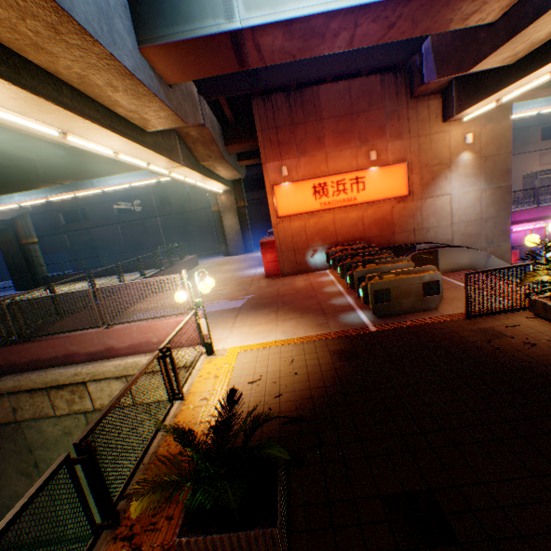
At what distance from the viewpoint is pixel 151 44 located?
24.0 feet

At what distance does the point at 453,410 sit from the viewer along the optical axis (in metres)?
4.44

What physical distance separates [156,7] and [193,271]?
18.2 metres

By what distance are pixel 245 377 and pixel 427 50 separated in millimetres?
14423

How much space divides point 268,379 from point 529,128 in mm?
48855

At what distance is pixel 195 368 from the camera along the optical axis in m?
7.50

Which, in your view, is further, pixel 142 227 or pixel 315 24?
pixel 142 227

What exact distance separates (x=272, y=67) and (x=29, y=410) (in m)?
16.5

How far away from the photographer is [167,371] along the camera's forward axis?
19.7 ft

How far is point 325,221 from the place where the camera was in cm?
1558

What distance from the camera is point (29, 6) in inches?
177

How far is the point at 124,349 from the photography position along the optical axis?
8596 mm

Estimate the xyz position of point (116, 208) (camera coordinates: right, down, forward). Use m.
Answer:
(-21.36, -8.99, 40.70)

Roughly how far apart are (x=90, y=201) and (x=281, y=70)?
117 feet

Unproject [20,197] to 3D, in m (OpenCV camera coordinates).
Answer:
(-20.61, -6.21, 24.50)

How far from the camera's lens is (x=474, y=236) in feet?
51.1

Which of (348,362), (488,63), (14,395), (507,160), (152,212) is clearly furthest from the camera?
(152,212)

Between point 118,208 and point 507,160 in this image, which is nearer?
point 507,160

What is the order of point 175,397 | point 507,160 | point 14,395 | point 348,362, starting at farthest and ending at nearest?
point 507,160 → point 14,395 → point 348,362 → point 175,397

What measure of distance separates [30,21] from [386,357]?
28.0 feet

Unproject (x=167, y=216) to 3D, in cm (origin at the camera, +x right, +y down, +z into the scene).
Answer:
(-1462, -795, 4102)

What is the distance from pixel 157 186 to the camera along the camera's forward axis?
39982 mm
